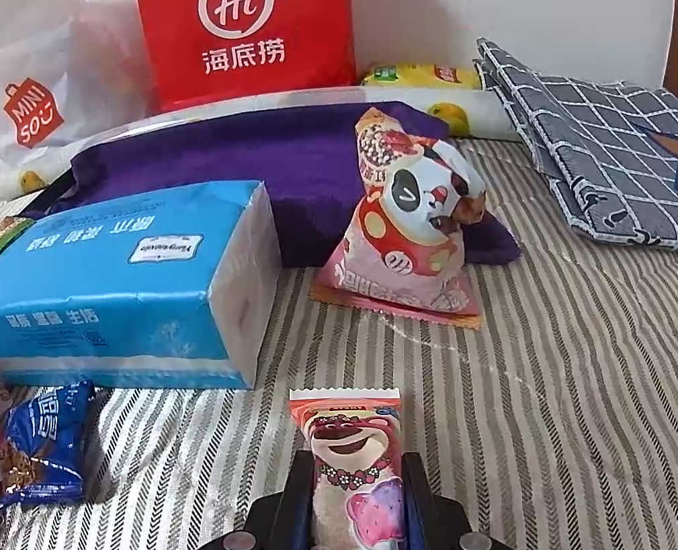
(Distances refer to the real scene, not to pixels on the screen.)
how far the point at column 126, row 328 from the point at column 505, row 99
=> 15.0 inches
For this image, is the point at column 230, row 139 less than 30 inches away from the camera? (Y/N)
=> Y
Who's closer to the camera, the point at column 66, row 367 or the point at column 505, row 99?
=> the point at column 66, row 367
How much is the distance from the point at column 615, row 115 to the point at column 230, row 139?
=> 15.3 inches
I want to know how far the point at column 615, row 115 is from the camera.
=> 13.4 inches
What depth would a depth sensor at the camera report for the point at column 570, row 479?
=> 4.5 inches
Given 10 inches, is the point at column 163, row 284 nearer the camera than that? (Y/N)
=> Y
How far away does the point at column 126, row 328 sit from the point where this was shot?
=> 5.3 inches
